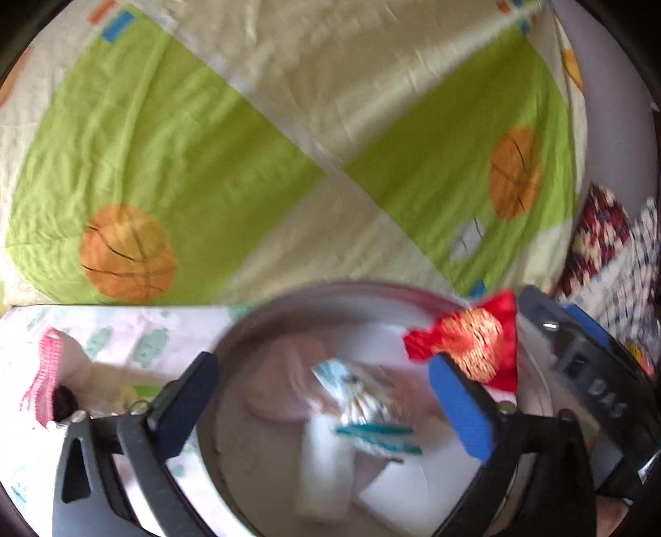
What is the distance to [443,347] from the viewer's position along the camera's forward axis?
212 mm

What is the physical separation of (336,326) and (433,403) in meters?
0.145

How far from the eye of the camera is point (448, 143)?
0.257 meters

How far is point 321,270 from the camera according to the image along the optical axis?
32.6 centimetres

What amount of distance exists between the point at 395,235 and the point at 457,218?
99 millimetres

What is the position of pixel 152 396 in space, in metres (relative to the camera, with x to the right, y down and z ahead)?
(-0.139, 0.093, 0.156)

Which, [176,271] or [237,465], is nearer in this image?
[237,465]

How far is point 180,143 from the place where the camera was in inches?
7.25

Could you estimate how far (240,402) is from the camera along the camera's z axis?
7.12 inches

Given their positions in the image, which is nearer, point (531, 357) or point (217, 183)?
point (531, 357)

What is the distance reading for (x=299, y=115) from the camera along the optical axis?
0.201 metres

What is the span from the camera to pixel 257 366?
0.210m

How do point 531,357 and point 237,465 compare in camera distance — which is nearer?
point 237,465

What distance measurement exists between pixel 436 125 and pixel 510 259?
273mm

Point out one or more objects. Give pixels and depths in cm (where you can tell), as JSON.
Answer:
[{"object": "round grey basin", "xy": [247, 326], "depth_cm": 20.5}, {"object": "pouch", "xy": [474, 343]}]

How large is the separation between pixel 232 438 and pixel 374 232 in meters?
0.272

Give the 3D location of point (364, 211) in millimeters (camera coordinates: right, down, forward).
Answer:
(50, -85, 291)

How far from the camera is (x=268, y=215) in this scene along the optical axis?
261 mm
